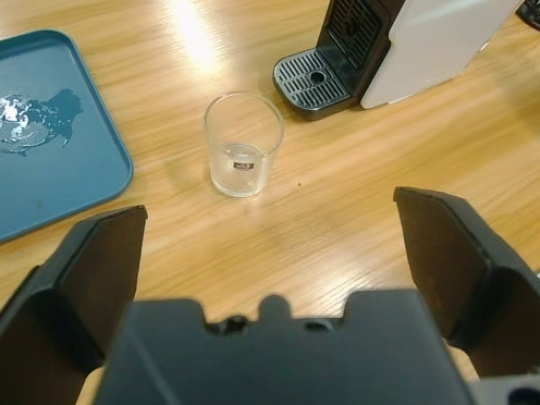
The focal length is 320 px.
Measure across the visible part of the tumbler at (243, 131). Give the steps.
True size ≈ 10.2 cm
Edges: (243, 91), (243, 197)
Apparent size = 197 - 91 = 106 px
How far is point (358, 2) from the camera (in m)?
0.317
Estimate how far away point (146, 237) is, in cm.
32.0
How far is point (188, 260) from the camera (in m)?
0.317
